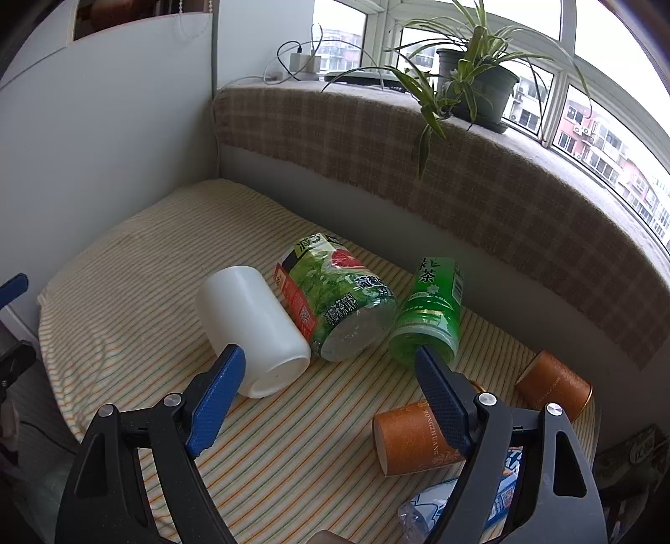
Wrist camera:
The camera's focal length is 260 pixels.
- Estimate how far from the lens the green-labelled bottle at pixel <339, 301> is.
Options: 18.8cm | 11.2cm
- 18.8cm
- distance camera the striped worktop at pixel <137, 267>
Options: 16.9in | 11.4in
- 11.4in
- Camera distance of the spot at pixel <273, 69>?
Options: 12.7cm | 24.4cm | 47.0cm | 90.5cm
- 47.0cm
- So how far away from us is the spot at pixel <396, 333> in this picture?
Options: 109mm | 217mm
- 217mm
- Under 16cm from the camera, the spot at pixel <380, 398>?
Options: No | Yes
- No
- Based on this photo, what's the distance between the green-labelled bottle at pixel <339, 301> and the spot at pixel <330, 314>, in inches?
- 0.4in
